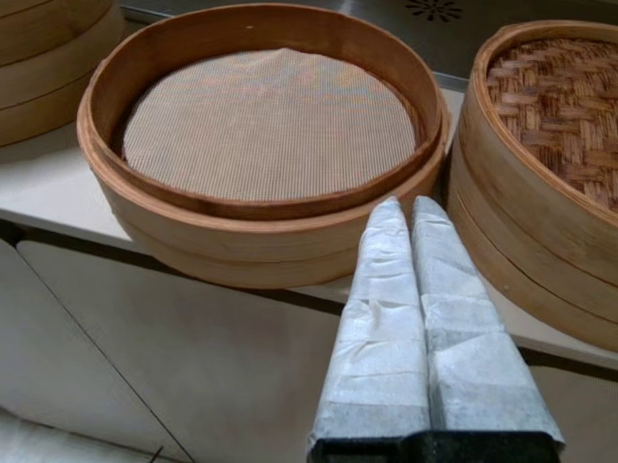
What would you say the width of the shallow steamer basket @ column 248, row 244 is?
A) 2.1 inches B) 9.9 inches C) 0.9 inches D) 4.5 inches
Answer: B) 9.9 inches
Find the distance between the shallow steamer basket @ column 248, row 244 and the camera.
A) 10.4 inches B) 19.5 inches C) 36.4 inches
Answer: A) 10.4 inches
